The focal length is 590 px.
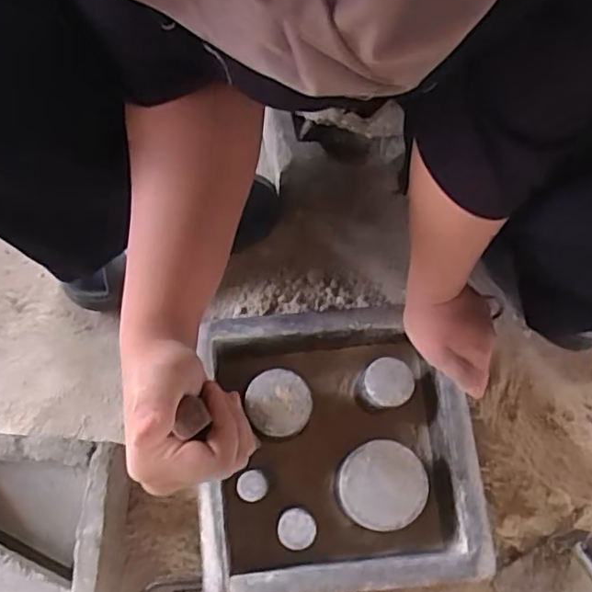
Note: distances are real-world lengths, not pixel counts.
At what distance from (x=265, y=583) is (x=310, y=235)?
39.1 centimetres

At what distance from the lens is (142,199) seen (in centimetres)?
37.0

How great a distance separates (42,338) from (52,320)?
23mm

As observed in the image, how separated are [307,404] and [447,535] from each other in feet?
0.61

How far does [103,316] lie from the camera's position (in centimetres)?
67.4

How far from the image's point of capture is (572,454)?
1.980 ft

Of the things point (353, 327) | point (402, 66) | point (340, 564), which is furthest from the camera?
point (353, 327)

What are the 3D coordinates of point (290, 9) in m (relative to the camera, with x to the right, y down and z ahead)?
(-0.003, -0.108, 0.239)

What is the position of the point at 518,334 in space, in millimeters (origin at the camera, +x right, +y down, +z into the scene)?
(250, 45, 673)

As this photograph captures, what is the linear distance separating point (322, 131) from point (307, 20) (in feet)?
1.42

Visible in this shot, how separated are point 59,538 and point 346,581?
10.84 inches

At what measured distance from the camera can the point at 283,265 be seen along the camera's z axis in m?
0.69

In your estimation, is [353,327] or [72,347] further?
[72,347]

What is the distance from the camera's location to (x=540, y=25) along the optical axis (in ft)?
0.83

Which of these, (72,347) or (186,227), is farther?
(72,347)

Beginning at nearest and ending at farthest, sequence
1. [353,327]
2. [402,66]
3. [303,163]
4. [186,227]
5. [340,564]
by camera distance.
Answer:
[402,66], [186,227], [340,564], [353,327], [303,163]

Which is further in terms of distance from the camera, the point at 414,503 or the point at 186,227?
the point at 414,503

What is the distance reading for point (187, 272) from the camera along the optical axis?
0.35 metres

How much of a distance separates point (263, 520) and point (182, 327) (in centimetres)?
26.0

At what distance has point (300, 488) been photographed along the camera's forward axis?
544 mm

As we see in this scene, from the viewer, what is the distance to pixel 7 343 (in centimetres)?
65.4

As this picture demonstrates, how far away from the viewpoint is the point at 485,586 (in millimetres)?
558

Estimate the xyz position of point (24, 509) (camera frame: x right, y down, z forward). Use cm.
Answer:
(-26.0, 20.5, 54.6)
